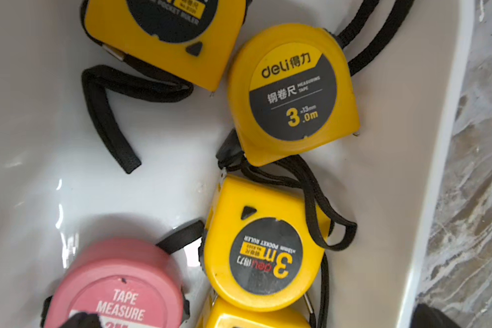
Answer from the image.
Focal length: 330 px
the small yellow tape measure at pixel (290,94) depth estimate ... 5.6in
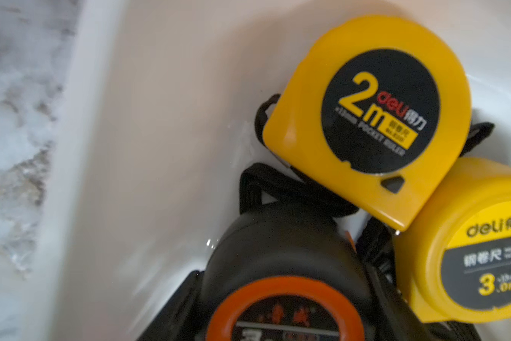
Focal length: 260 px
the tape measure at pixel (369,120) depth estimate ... 3.0in
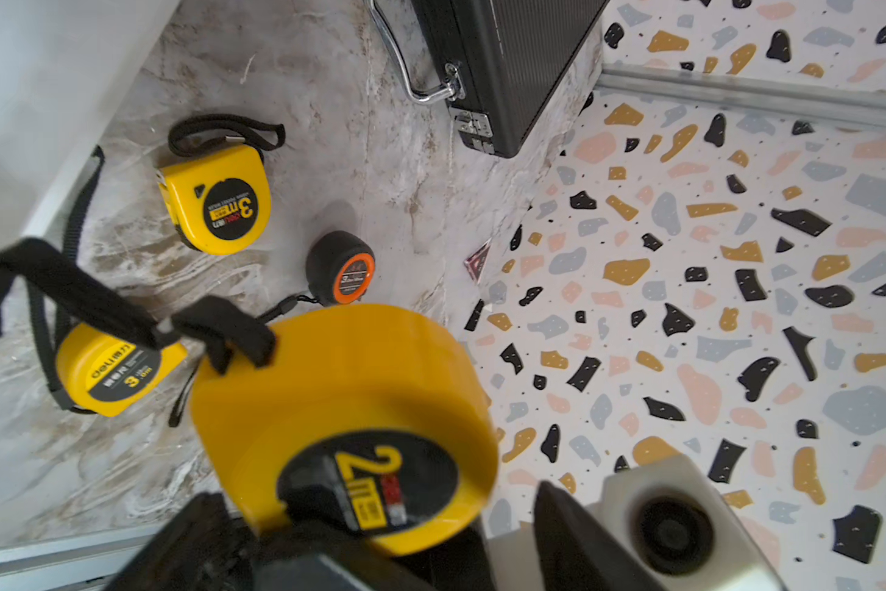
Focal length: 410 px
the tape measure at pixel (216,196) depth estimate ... 9.2in
